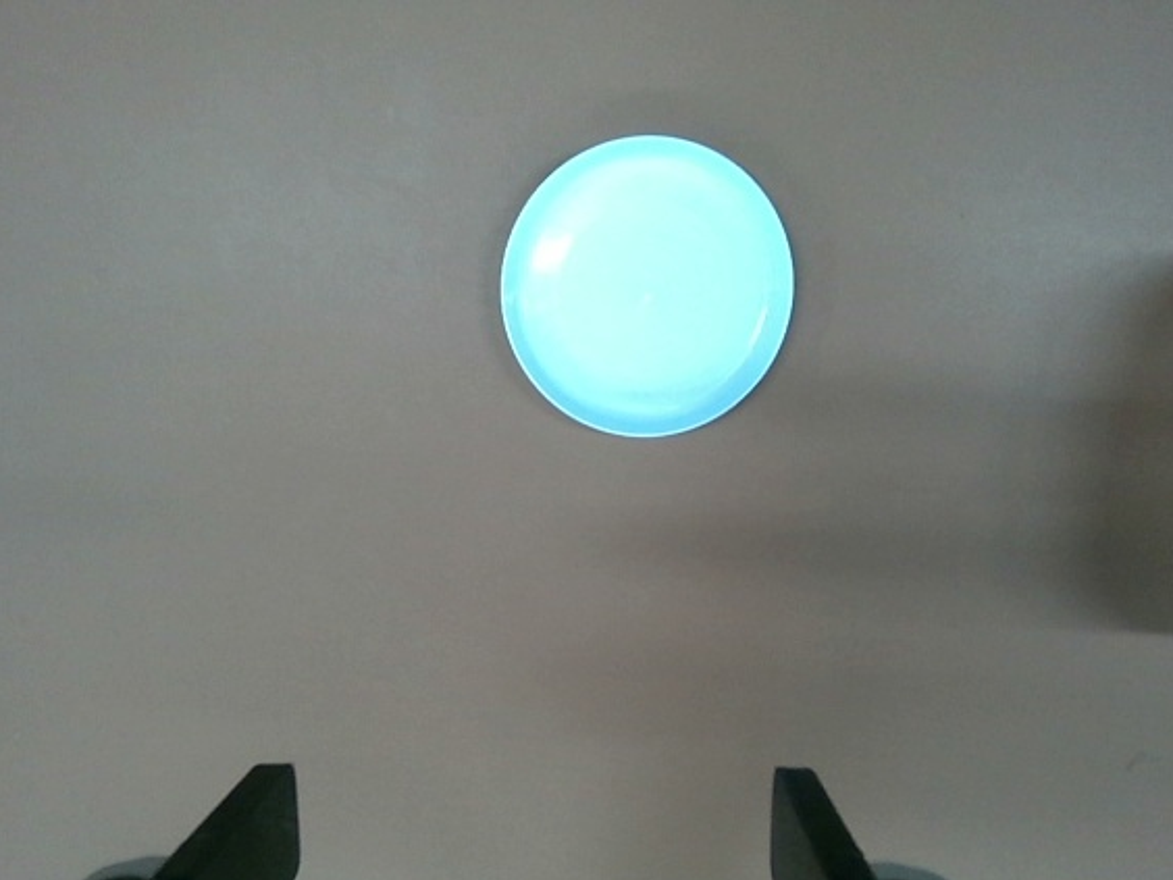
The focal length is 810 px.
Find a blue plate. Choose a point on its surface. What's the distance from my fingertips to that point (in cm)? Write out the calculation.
Where the fingertips would meet: pixel (534, 813), depth ≈ 16.4 cm
Blue plate: pixel (645, 286), depth ≈ 52.4 cm
Ahead = object depth - fingertip depth = 52.4 - 16.4 = 36.0 cm
Right of the fingertips ≈ 5.0 cm
Down from the fingertips ≈ -20.7 cm
Total distance = √(ahead² + right² + down²) = √(36.0² + 5.0² + (-20.7)²) = 41.8 cm
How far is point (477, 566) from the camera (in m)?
0.58
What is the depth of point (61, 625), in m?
0.61
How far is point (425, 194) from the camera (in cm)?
52.2
